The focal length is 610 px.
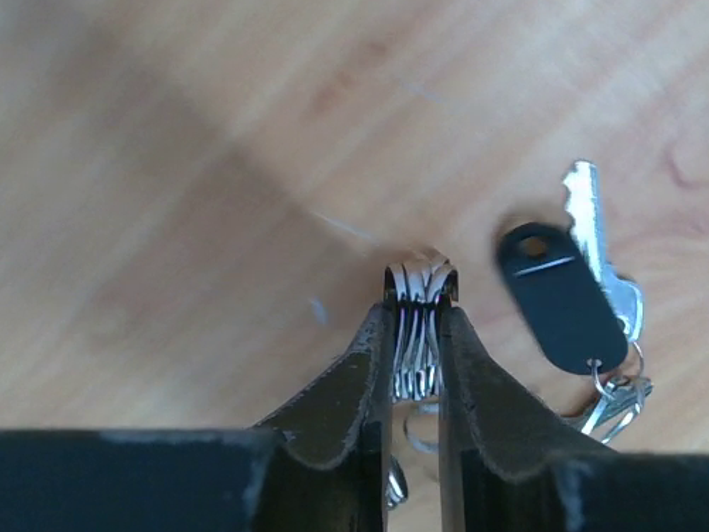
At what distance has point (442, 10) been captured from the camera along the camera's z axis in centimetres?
12.5

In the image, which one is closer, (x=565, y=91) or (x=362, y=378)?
(x=362, y=378)

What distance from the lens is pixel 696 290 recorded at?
155 millimetres

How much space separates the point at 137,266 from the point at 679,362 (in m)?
0.14

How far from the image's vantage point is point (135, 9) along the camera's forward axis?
123 mm

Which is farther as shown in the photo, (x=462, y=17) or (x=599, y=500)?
(x=462, y=17)

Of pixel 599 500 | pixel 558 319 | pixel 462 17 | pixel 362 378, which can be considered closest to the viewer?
pixel 599 500

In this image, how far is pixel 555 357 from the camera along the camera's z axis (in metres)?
0.16

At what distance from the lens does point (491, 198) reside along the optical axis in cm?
14.2

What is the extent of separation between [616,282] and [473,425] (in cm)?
8.9

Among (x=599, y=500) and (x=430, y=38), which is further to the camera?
(x=430, y=38)

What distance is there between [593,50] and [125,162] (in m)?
0.10

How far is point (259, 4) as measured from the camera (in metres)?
0.12

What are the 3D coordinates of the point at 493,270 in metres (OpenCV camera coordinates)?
(0.035, 0.001, 0.150)

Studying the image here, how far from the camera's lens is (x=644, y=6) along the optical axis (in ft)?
0.41

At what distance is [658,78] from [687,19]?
0.045 ft

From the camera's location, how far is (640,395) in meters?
0.17

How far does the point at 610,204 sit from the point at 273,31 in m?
0.09

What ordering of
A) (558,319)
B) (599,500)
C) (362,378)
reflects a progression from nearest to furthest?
(599,500) → (362,378) → (558,319)

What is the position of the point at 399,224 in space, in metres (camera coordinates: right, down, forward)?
(0.011, -0.010, 0.144)

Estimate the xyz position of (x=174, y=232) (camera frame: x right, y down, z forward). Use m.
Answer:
(-0.040, -0.008, 0.142)

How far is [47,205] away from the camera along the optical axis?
0.14 metres

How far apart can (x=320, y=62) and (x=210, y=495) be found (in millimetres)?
110
